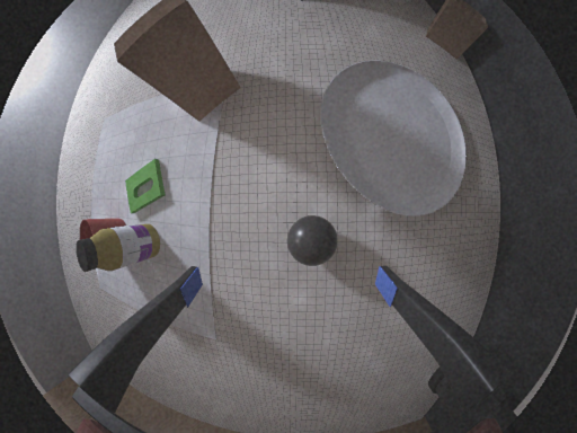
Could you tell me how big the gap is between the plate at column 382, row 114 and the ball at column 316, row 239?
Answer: ~3.8 cm
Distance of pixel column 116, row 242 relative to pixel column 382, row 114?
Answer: ~29.8 cm
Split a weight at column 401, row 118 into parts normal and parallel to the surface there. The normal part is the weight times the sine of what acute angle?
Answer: ~90°
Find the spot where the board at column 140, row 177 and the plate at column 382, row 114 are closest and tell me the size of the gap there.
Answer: ~18.6 cm
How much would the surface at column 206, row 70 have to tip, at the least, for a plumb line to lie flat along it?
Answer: ~0°
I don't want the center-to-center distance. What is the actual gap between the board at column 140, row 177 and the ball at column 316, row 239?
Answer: ~15.2 cm
